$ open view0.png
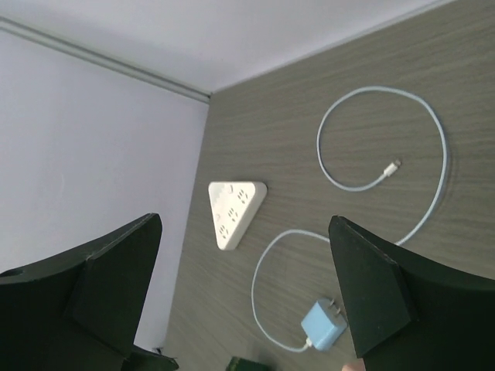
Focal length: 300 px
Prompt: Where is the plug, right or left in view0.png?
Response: right

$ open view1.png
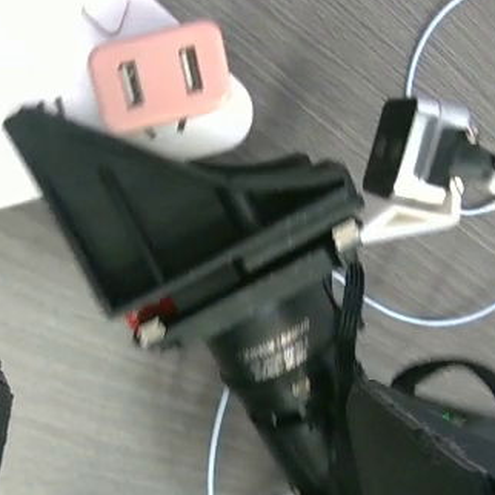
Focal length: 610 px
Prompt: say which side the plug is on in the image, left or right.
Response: left

